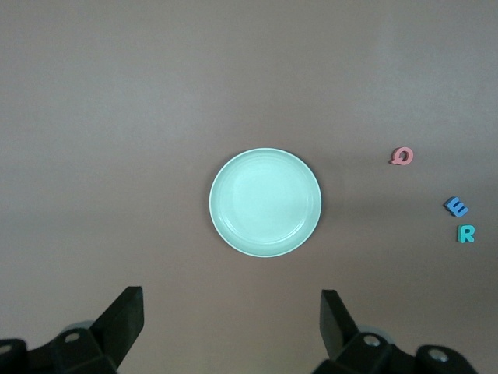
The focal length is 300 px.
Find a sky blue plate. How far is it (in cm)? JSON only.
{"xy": [265, 196], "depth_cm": 55.6}
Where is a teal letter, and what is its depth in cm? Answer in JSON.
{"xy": [465, 230], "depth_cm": 56.5}
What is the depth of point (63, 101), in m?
0.531
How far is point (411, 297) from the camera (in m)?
0.595
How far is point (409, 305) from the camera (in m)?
0.598
